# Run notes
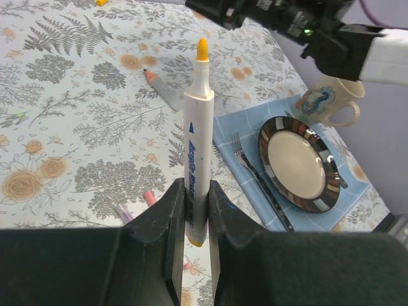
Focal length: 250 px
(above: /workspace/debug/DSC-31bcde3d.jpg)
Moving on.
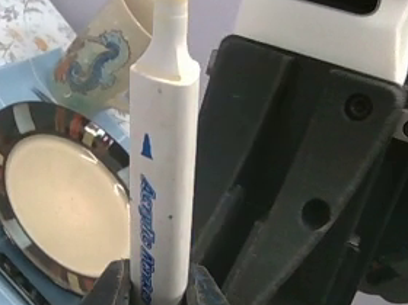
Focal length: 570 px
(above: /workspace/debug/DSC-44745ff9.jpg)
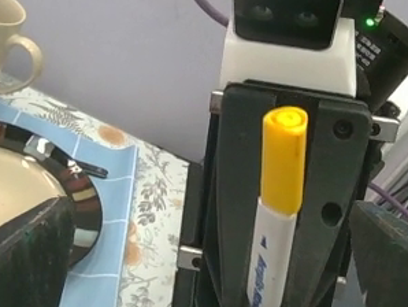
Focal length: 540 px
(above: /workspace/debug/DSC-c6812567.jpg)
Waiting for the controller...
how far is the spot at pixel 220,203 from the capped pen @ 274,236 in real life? About 2 inches, straight-line.
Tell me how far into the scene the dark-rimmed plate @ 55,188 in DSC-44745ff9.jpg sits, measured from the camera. I'd estimate 21 inches.
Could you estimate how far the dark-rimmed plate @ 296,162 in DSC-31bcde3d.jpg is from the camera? It's 21 inches away.
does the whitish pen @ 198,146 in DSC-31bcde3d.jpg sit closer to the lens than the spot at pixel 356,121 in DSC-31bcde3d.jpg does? Yes.
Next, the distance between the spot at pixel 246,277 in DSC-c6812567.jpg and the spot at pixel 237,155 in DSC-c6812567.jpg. Looks like 2 inches.
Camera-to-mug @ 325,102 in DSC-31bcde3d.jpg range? Around 22 inches.
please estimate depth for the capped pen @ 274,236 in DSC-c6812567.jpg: 6 inches or so.
